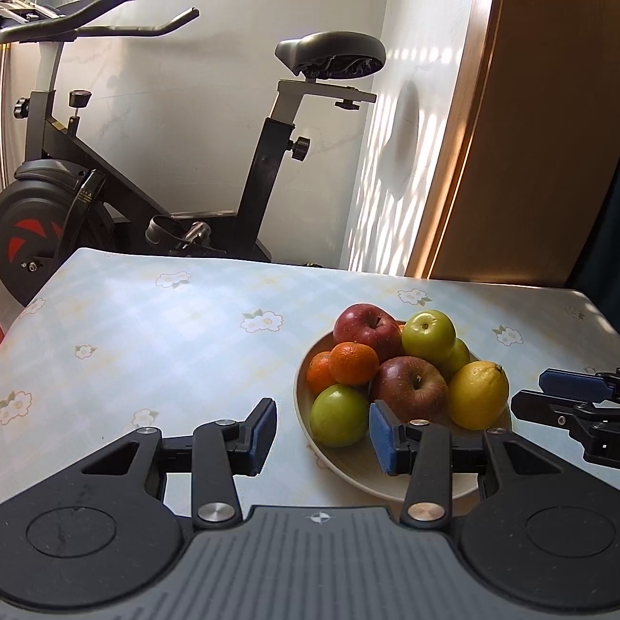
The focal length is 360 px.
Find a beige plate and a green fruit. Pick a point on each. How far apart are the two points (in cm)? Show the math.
Beige plate: pixel (355, 463), depth ~ 25.9 cm
Green fruit: pixel (339, 412), depth ~ 25.0 cm
Offset in the image plane ~ 4.6 cm
Depth offset = 25.9 - 25.0 = 0.9 cm
Distance = sqrt(offset in the image plane**2 + depth offset**2) = sqrt(4.6**2 + 0.9**2) = 4.7 cm
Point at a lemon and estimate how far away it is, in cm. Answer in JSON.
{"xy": [480, 388], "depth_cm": 26.6}
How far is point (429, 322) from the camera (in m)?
0.29
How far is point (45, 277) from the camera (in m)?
0.75
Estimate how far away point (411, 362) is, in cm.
26.7
